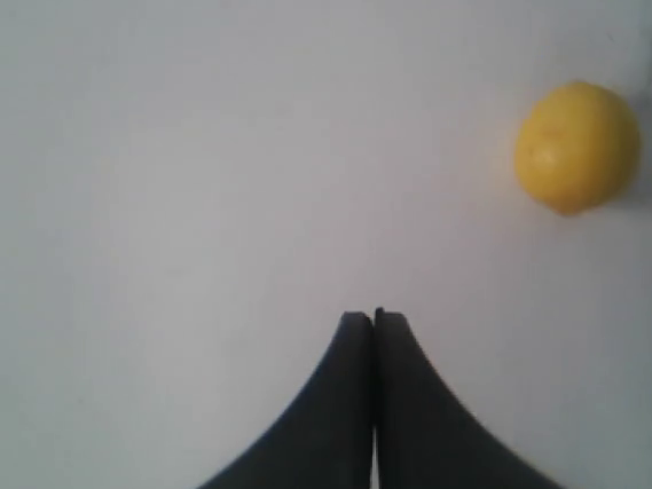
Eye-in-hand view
Planning a pinch grasp on the lemon near (576,146): how wide is it?
5.4cm.
What depth does the camera see the lemon near (576,146) at?
24.3cm.
